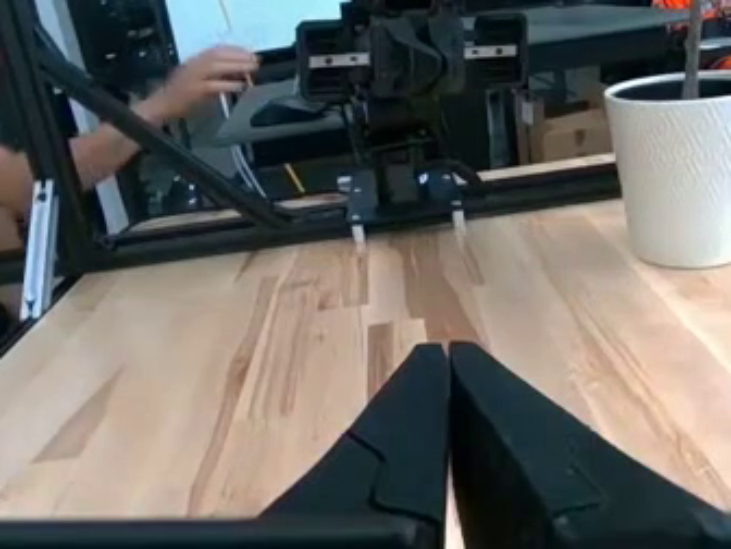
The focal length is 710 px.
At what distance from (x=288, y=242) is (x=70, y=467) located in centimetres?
37.0

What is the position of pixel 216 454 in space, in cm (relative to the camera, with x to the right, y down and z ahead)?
(-8.7, 10.5, 42.2)

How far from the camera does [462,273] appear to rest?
61.0cm

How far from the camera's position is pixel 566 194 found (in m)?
0.737

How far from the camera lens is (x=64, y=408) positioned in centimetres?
50.0

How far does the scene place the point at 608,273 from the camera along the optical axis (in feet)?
1.849

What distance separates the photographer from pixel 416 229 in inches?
28.57

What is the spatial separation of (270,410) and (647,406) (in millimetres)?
227

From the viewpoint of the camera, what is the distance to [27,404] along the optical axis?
0.515m

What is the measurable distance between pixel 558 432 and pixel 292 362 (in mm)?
447

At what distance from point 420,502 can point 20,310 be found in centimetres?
72.2

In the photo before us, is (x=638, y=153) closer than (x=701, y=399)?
No

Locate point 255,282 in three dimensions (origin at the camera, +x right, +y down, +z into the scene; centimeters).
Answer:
(-10.2, 0.7, 66.9)

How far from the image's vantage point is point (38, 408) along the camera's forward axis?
505 millimetres

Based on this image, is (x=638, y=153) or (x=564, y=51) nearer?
(x=638, y=153)

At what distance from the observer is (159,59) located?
136.80 inches

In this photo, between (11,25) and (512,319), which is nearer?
(512,319)

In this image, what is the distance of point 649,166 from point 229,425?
0.358 metres

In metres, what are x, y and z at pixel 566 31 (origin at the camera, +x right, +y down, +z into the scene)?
(0.320, -0.386, 1.097)

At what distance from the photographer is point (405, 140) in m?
0.718

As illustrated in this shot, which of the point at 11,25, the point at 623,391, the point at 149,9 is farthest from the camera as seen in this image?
the point at 149,9

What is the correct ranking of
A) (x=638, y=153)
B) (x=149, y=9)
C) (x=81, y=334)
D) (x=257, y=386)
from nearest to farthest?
(x=257, y=386), (x=638, y=153), (x=81, y=334), (x=149, y=9)

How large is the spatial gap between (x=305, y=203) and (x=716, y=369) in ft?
1.826
